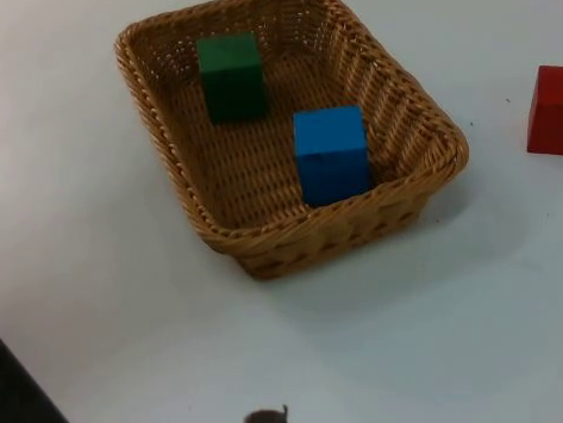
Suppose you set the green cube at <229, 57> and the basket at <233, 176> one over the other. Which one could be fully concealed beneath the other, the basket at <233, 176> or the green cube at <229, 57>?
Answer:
the green cube
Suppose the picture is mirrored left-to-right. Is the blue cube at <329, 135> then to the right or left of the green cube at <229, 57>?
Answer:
left
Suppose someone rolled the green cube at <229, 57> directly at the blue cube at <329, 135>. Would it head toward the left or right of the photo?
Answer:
right
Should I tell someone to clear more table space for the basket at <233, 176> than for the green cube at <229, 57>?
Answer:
yes
